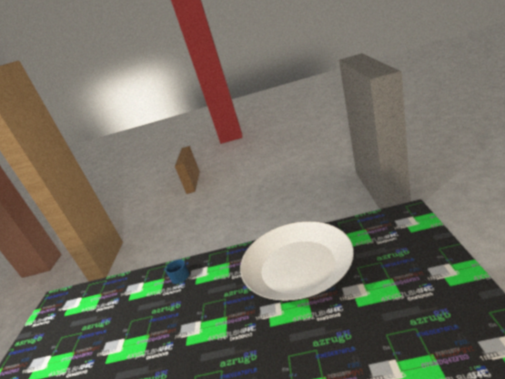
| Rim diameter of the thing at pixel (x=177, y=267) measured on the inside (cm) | 4.9 |
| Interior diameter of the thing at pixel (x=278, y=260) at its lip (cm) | 27.1 |
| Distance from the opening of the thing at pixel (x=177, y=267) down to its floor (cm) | 3.0 |
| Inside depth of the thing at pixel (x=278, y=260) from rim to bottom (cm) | 3.0 |
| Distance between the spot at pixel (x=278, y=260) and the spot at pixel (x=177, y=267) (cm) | 28.6 |
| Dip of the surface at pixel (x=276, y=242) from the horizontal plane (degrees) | 31 |
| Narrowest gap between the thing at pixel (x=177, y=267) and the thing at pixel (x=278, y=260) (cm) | 16.4 |
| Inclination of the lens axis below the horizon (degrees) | 27 |
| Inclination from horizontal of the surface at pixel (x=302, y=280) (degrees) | 0 |
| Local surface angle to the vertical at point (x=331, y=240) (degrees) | 58 |
